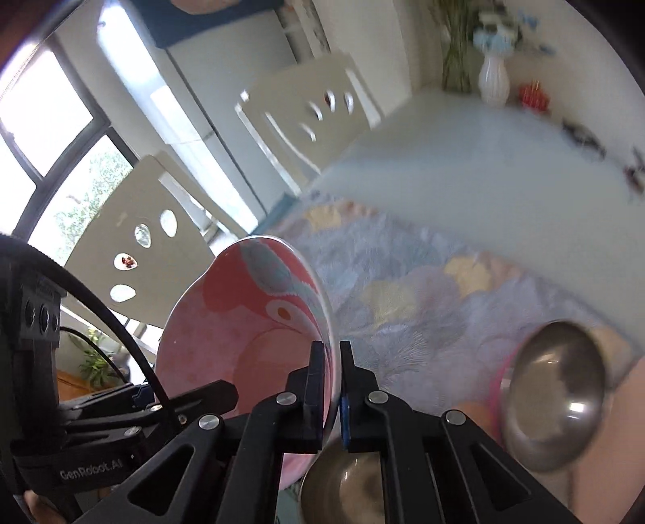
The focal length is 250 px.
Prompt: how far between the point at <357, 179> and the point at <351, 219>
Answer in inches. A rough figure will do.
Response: About 4 in

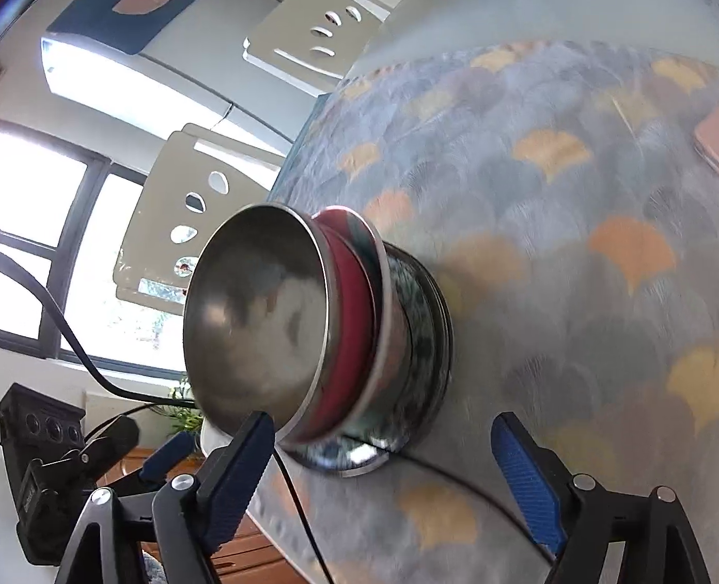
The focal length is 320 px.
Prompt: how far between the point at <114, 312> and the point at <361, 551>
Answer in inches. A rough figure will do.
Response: About 64 in

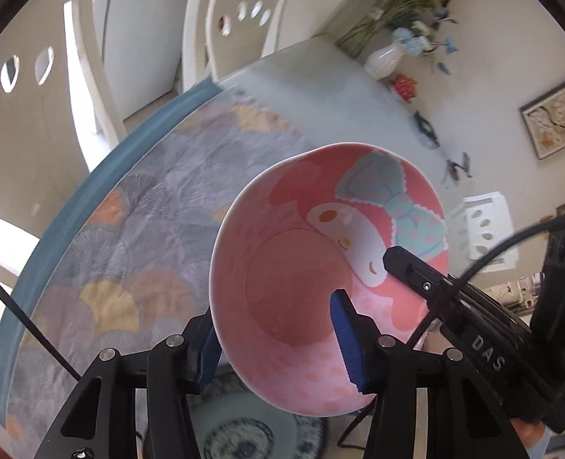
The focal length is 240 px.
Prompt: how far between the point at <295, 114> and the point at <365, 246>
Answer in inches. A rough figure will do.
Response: About 10 in

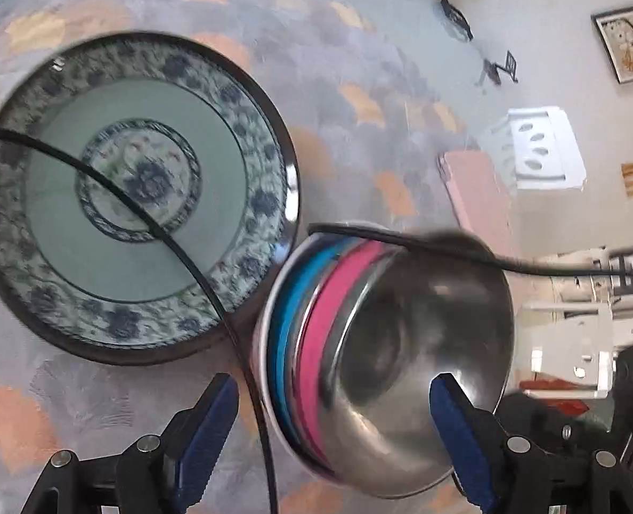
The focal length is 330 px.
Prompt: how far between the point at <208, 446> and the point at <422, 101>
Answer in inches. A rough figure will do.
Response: About 17 in

